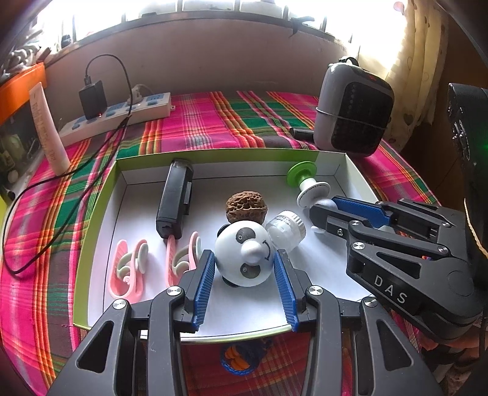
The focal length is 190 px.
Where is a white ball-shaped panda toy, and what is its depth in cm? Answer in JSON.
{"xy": [243, 250], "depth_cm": 11.1}
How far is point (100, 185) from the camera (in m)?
0.17
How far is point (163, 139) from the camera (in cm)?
22.3
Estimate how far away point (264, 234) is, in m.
0.12
